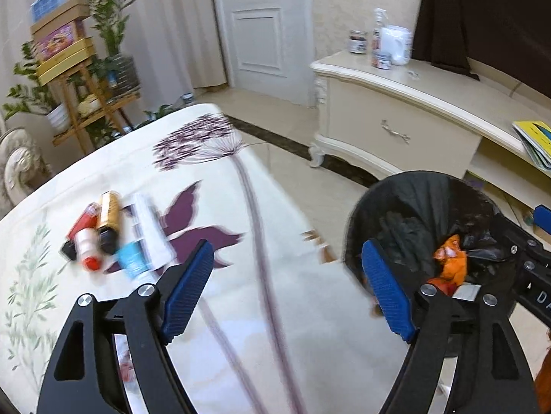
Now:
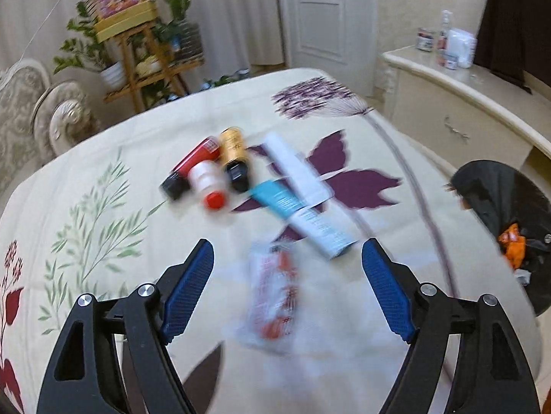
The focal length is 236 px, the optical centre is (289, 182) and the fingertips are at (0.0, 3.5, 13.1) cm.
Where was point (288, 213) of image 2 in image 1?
[133, 276]
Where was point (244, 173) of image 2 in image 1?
[112, 237]
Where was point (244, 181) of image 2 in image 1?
[112, 245]
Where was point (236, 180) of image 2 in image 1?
[104, 246]
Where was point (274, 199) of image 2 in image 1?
[129, 262]
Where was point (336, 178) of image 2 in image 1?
[181, 238]
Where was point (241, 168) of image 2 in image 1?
[109, 233]
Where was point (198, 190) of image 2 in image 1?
[80, 255]
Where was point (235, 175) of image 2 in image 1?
[102, 241]
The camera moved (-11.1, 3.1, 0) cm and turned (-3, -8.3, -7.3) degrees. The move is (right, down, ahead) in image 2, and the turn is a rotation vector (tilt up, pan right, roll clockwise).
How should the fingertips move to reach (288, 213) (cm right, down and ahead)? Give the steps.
Match in image 1: (133, 276)
Lens distortion: too large to triangulate
Depth ≈ 16.9 cm
Right of the camera = (x − centre x) × depth ÷ focal length = (288 − 289) × 16.9 ÷ 236 = -0.1 cm
Down from the camera = (y − centre y) × depth ÷ focal length = (213 − 182) × 16.9 ÷ 236 = 2.2 cm
Offset = (right, down, depth) − fingertips = (-0.1, 2.2, 16.9) − (0.0, 3.5, 13.1) = (-0.1, -1.3, 3.8) cm
Between the fingers? no
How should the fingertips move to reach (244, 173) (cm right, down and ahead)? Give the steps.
Match in image 1: (112, 237)
Lens distortion: too large to triangulate
Depth ≈ 19.2 cm
Right of the camera = (x − centre x) × depth ÷ focal length = (244 − 289) × 19.2 ÷ 236 = -3.7 cm
Down from the camera = (y − centre y) × depth ÷ focal length = (173 − 182) × 19.2 ÷ 236 = -0.7 cm
Offset = (right, down, depth) − fingertips = (-3.7, -0.7, 19.2) − (0.0, 3.5, 13.1) = (-3.7, -4.2, 6.1) cm
Between the fingers? no
